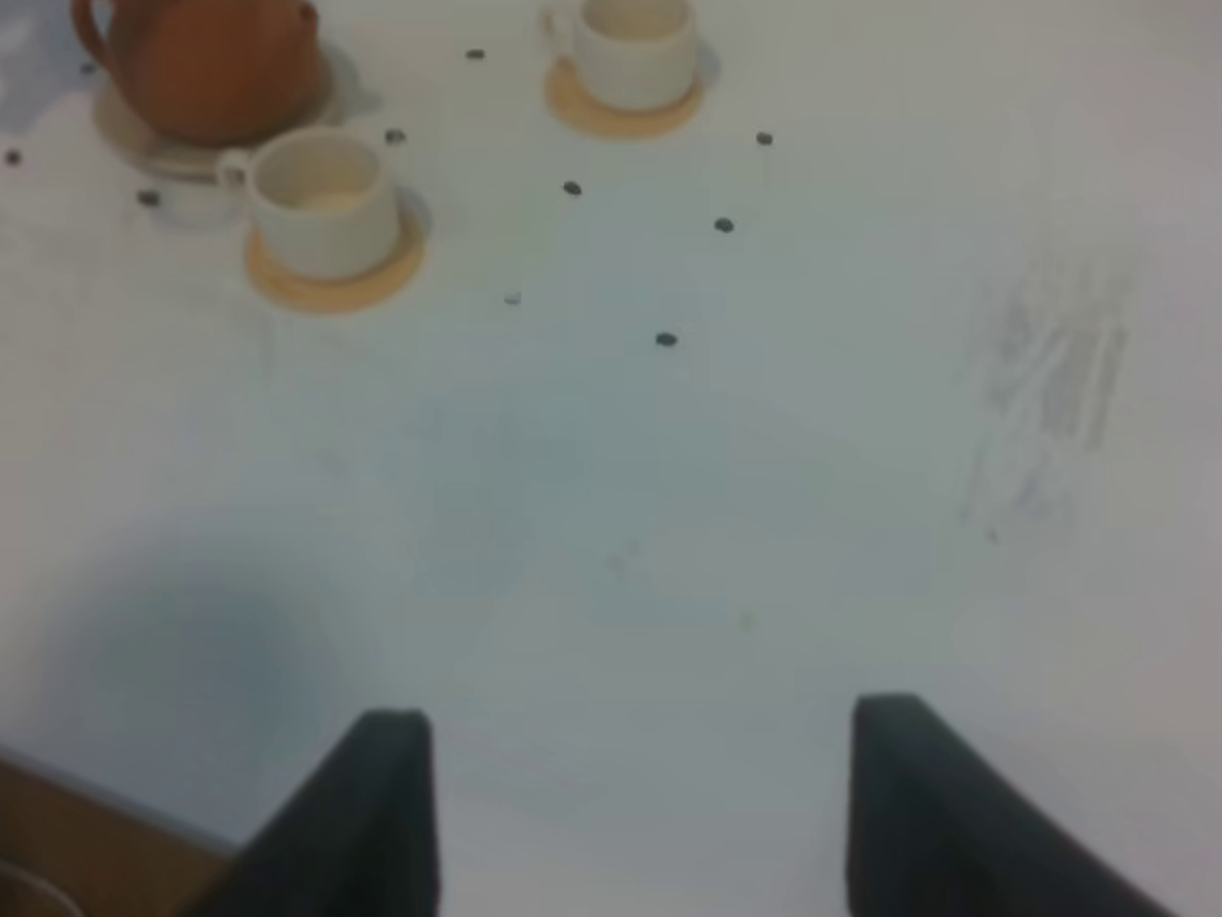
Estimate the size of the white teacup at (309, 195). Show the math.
True span ~ 6.3 cm
Edges: (290, 132), (335, 279)
Span in the image = sqrt((335 - 290)**2 + (279 - 132)**2) = 154 px
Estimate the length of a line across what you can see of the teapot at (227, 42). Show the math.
True span ~ 8.9 cm
Edges: (111, 74), (317, 19)
Span in the image = sqrt((317 - 111)**2 + (74 - 19)**2) = 213 px
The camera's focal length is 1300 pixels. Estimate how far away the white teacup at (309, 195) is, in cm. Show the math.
Distance = focal length * true span / span in the image = 1300 * 6.3 / 154 = 53.2 cm
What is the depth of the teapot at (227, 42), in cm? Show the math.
Distance = focal length * true span / span in the image = 1300 * 8.9 / 213 = 54.3 cm
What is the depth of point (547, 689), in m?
0.407
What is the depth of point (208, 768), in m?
0.393
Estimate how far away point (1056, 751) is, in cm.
39.2
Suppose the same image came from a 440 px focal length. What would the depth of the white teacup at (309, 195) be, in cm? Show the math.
Distance = focal length * true span / span in the image = 440 * 6.3 / 154 = 18.0 cm
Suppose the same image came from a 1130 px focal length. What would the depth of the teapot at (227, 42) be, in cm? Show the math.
Distance = focal length * true span / span in the image = 1130 * 8.9 / 213 = 47.2 cm
